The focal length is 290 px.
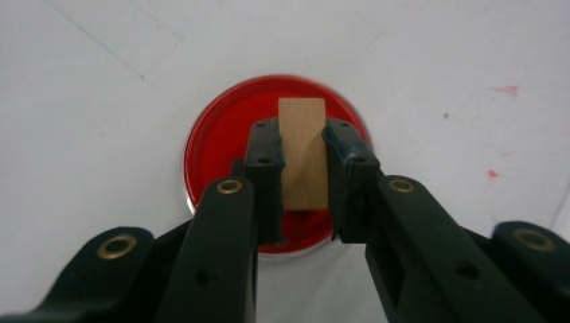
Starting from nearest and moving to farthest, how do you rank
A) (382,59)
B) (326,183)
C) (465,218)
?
(326,183)
(465,218)
(382,59)

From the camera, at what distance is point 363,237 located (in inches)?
3.47

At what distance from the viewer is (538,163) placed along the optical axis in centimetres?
12.7

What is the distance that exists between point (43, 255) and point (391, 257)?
0.147m

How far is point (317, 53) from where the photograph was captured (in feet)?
0.492

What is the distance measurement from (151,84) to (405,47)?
0.434 ft

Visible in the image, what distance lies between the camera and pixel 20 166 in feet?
0.469

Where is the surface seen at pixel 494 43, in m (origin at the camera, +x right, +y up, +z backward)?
(0.104, 0.059, -0.145)

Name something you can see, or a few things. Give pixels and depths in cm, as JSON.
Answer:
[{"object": "small wooden block", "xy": [303, 151], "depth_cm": 10.3}]

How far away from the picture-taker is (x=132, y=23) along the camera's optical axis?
164mm

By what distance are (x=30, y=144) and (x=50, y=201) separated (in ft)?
0.111

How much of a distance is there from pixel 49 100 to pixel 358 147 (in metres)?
0.163

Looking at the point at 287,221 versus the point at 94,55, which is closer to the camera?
the point at 287,221

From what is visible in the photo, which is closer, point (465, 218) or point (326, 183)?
point (326, 183)

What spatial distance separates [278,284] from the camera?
0.119 metres

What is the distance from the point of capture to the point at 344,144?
0.090 meters

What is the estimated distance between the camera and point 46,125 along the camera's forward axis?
0.149 meters

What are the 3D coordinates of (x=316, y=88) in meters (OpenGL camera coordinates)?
(0.014, 0.032, -0.127)
